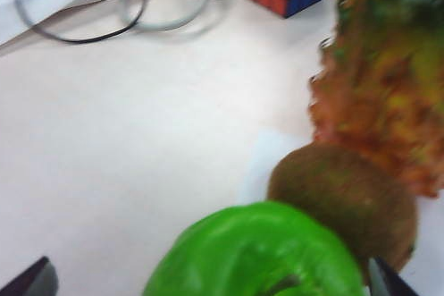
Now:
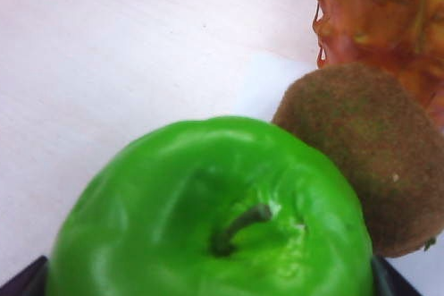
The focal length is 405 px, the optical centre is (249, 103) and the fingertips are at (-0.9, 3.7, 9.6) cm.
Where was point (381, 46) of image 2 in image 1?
[357, 133]
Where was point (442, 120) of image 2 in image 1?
[410, 190]
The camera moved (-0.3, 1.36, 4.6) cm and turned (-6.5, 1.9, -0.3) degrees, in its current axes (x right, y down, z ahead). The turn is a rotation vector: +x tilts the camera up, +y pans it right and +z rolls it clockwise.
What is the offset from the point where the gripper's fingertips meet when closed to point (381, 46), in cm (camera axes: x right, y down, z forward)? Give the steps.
Same point in image 1: (357, 133)
Lens distortion: small
Corrected for the turn = (357, 133) rotated by (6.5, -1.9, 0.3) degrees = (342, 87)
Disparity in y = 87 − 46 = 41 px
Pixels from centre = 87 − 103 = -16 px
Depth = (focal length × move down − pixels from centre × move ahead) ÷ disparity = (405 × 1.36 − (-16) × 4.6) ÷ 41 = (550.8 − (-73.6)) ÷ 41 = 624.4 ÷ 41 = 15.2 cm
Right of the camera = (x − centre x) × depth ÷ focal length = (381 − 249) × 15.2 ÷ 405 = 5.0 cm
Down from the camera = (y − centre y) × depth ÷ focal length = (46 − 103) × 15.2 ÷ 405 = -2.1 cm
From the fingertips = (right, down, depth) − fingertips = (5.0, -2.1, 15.2) − (-0.9, 3.7, 9.6) = (5.9, -5.8, 5.6) cm
Is that point where the fingertips would close? no
